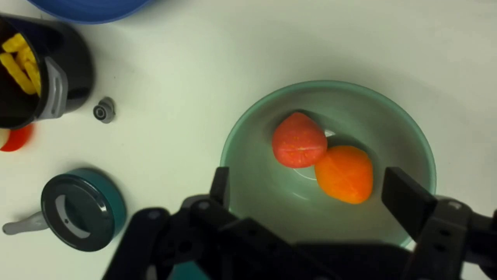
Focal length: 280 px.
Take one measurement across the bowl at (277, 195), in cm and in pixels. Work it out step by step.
Real size: about 16.2 cm
Edge pixels: (221, 159), (434, 164)
Apparent size = sqrt((434 - 221)^2 + (164 - 159)^2) = 213 px
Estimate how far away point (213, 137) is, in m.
0.34
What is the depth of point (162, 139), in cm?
35.0
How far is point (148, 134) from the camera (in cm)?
35.2
